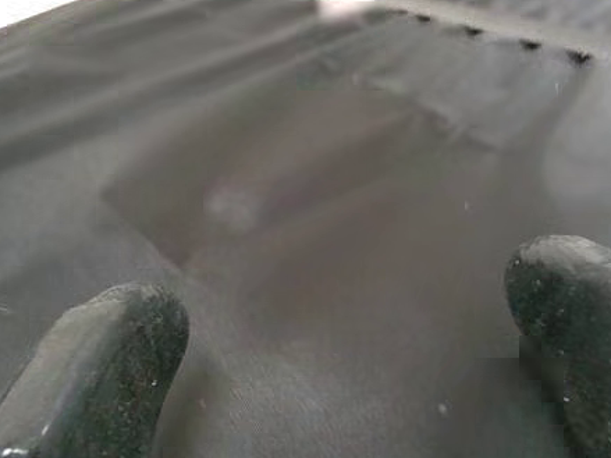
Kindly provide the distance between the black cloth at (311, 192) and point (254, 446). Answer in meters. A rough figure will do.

~0.08m

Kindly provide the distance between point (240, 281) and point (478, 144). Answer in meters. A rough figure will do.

~0.08m

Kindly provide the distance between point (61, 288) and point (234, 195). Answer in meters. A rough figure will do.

~0.05m

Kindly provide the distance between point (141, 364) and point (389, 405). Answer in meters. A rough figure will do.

~0.05m

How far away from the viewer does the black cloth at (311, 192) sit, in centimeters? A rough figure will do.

That's 16cm.

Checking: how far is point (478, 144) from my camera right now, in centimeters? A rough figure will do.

Depth: 17cm.

